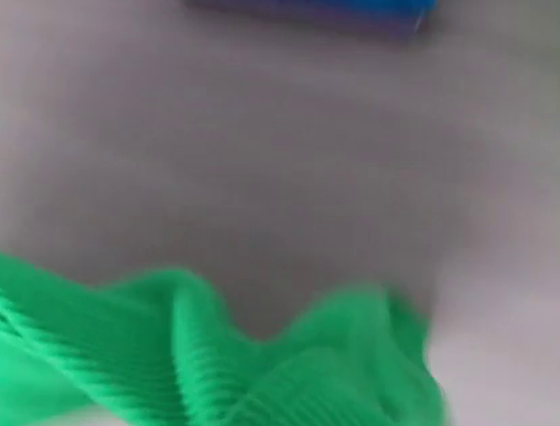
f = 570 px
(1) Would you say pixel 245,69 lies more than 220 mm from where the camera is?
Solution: yes
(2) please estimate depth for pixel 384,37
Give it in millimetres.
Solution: 429 mm
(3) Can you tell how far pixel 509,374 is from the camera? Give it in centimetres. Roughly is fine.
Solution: 35 cm
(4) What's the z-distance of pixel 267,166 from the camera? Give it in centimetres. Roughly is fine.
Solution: 43 cm
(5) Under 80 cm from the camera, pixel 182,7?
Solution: yes
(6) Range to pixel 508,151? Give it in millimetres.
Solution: 384 mm
